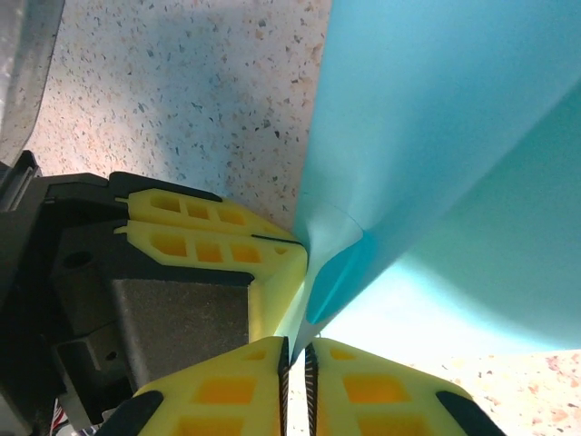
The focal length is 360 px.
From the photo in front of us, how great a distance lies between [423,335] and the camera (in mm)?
116

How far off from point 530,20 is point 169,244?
4.05 inches

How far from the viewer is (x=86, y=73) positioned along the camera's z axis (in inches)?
7.38

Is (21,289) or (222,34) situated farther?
(222,34)

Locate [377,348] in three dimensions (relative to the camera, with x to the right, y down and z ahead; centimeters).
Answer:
(3.1, 4.6, 13.0)

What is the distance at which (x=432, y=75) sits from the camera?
8.8 centimetres

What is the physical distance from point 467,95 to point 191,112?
107 millimetres

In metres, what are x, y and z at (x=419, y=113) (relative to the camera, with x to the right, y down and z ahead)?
(0.033, -0.028, 0.093)

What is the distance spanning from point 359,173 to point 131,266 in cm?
6.9

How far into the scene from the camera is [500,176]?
0.086m

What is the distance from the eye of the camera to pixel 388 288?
0.384ft

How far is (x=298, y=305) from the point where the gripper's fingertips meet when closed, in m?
0.042

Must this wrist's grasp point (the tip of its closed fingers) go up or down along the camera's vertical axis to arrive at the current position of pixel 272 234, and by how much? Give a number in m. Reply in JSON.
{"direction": "up", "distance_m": 0.030}

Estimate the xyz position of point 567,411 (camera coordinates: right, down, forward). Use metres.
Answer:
(0.076, 0.052, 0.097)

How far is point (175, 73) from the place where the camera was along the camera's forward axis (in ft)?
0.481

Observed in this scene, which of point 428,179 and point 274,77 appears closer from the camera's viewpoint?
point 428,179

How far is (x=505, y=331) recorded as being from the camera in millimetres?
100

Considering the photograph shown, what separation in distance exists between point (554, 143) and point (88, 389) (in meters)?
0.137

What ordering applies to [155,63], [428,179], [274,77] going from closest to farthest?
1. [428,179]
2. [274,77]
3. [155,63]

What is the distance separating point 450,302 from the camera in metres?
0.106

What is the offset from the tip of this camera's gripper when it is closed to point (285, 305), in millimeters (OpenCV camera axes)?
(-4, -6, 28)

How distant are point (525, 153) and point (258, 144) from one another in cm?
8.5

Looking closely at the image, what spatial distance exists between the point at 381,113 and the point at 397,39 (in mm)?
19

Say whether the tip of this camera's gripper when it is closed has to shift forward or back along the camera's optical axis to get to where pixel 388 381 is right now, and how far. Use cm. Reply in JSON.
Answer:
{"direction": "back", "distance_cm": 2.4}

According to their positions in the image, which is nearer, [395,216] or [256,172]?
[395,216]

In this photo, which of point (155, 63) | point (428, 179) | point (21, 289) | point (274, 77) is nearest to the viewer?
point (21, 289)

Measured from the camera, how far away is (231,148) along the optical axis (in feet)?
0.463
